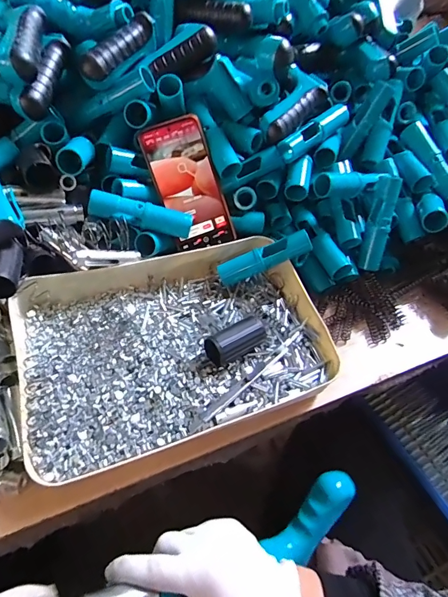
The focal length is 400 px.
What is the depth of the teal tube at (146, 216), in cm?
46.6
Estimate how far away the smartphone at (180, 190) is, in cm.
49.4
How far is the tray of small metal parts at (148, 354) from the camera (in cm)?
44.5
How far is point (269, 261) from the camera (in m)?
0.487
